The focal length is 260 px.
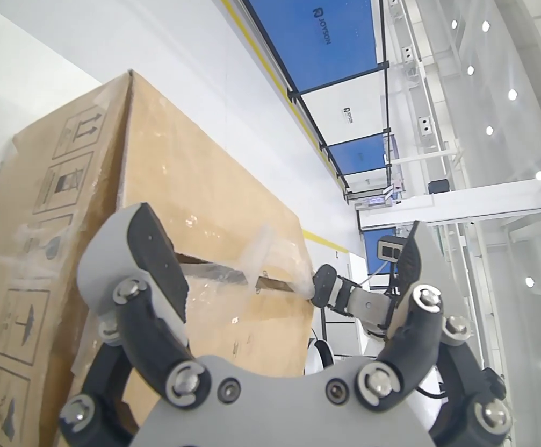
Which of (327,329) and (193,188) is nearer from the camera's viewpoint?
(193,188)

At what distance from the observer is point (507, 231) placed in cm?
782.3

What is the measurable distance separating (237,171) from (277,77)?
9.373 ft

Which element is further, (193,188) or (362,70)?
(362,70)

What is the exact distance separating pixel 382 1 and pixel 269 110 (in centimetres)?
132.2

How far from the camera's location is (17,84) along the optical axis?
0.232 m

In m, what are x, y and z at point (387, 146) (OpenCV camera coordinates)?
(2.023, -1.338, 4.256)

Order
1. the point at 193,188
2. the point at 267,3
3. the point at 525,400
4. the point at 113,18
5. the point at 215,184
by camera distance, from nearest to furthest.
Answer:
the point at 193,188 < the point at 215,184 < the point at 113,18 < the point at 267,3 < the point at 525,400

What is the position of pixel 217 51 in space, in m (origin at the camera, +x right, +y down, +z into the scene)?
(-0.365, -1.169, 1.674)

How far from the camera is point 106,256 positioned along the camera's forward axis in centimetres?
7.6

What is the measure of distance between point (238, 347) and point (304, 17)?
267.9 cm

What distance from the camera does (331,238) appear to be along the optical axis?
4227 millimetres

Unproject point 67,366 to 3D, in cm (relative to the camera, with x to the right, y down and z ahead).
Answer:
(-8.8, 6.2, 11.3)

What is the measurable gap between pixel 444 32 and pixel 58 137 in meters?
11.904

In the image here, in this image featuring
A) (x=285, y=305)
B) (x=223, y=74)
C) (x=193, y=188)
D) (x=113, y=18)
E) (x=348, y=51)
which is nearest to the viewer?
(x=193, y=188)

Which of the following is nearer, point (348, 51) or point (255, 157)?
point (255, 157)

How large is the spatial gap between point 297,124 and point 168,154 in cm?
334.1

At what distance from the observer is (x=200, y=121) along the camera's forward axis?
143.6 centimetres

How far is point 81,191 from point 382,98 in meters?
3.694

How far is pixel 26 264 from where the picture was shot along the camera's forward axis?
0.139 meters

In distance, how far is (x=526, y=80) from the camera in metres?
6.275

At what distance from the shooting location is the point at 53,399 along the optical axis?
0.108 meters

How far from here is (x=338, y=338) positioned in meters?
3.041
